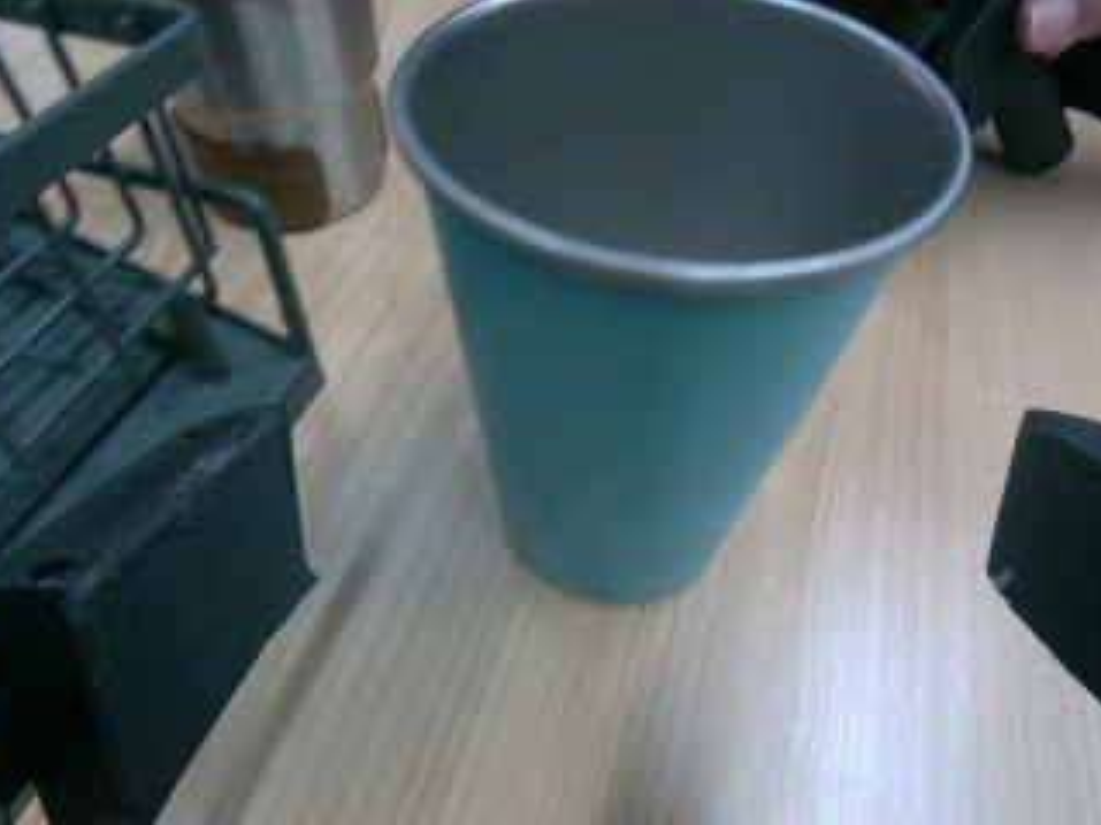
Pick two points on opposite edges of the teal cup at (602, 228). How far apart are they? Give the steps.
True size ~ 7.7 cm
Edges: (395, 87), (823, 380)
Apparent size = sqrt((823 - 395)**2 + (380 - 87)**2) = 519 px
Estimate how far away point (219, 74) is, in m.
0.216
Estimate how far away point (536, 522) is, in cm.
15.9
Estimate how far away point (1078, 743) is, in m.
0.165
